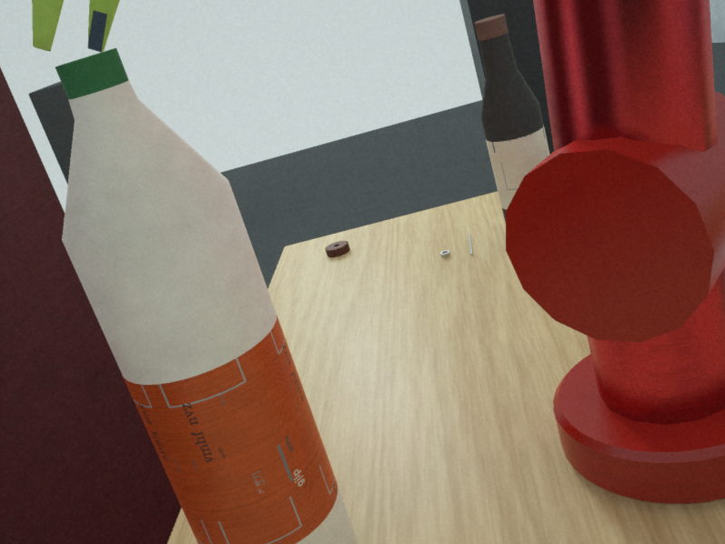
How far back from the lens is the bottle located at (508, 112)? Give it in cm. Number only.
78.8
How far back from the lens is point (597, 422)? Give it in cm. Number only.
46.9
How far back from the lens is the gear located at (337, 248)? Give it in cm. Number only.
97.6
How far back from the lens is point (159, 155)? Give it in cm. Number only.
37.9
